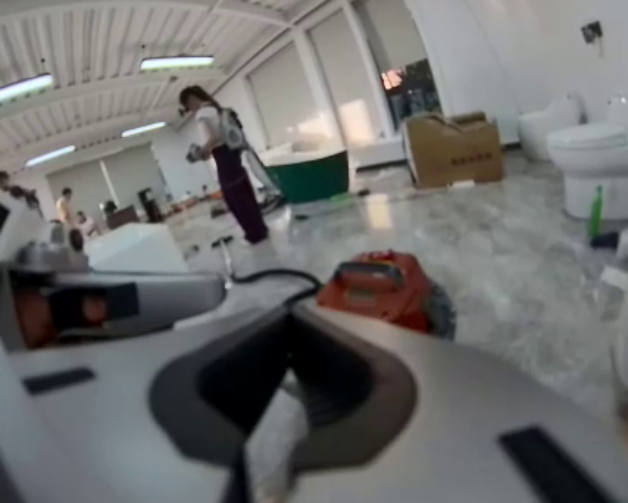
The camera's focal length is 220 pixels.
**Question:** How far into the scene is the spot at (x=263, y=53), counting from the camera? Answer in m.
**Answer:** 2.98

**Question:** Who's farther from the camera here, the spot at (x=93, y=183) or the spot at (x=122, y=106)?
**Answer:** spot at (x=93, y=183)

**Question:** Give the depth of the spot at (x=88, y=136) relative to the camera. Answer in m.
**Answer:** 3.18

